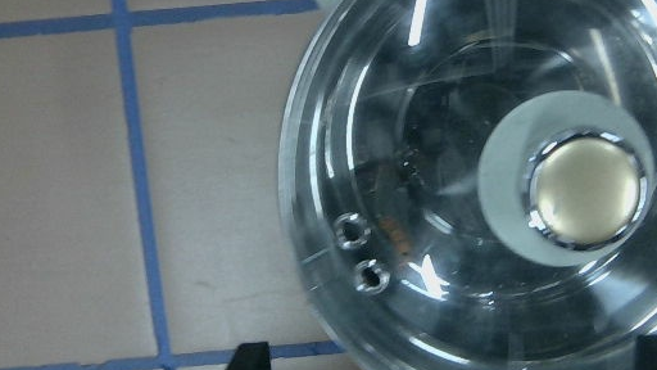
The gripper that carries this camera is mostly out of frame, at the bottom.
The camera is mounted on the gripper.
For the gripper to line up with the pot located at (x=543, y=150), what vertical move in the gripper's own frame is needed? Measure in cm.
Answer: up: 4.7
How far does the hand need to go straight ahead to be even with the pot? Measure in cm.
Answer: 6.1
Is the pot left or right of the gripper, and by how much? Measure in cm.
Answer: right: 3.9
